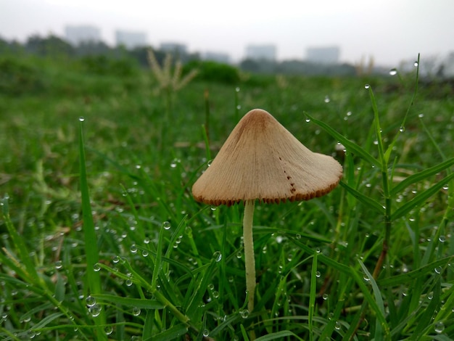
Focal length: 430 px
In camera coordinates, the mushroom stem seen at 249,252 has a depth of 12 cm.
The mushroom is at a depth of 11 cm.
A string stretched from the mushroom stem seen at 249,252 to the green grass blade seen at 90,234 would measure 5 cm.
